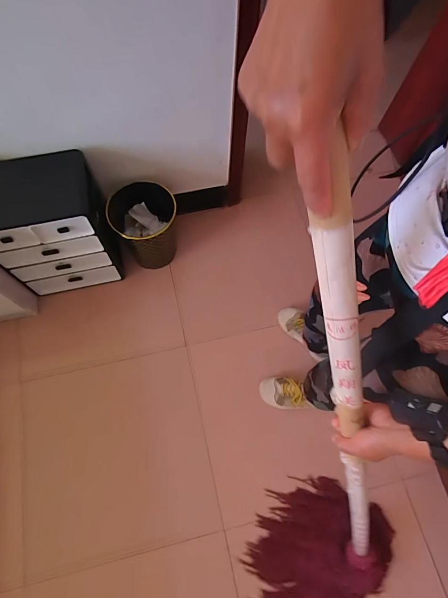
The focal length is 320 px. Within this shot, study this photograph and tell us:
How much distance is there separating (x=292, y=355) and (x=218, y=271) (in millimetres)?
453

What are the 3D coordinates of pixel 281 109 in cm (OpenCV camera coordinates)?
(3.4, -11.1, 19.7)

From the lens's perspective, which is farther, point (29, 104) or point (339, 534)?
point (339, 534)

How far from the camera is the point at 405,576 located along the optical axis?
1.138 metres

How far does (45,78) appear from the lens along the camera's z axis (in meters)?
0.712

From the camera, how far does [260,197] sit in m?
1.406

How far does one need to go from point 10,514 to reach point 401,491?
54.35 inches

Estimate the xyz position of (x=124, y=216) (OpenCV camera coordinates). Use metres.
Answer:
(-0.374, -0.306, 1.219)

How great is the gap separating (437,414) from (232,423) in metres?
0.903

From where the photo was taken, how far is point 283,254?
4.548 ft

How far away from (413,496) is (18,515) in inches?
55.01

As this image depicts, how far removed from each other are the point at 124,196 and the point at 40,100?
1.325ft

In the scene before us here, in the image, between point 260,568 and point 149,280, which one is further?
point 149,280

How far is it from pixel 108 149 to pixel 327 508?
51.22 inches

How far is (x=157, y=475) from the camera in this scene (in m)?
1.089

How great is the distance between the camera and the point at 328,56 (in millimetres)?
176

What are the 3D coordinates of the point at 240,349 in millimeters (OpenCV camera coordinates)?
(60, 191, 1218)

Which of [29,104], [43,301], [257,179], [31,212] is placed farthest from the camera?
[257,179]

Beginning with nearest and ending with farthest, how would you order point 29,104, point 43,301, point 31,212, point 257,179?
point 29,104 → point 31,212 → point 43,301 → point 257,179

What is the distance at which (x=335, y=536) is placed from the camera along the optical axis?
0.937 metres

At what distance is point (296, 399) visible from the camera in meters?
1.079

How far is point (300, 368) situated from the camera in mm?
1224

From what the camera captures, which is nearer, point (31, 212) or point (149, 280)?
point (31, 212)
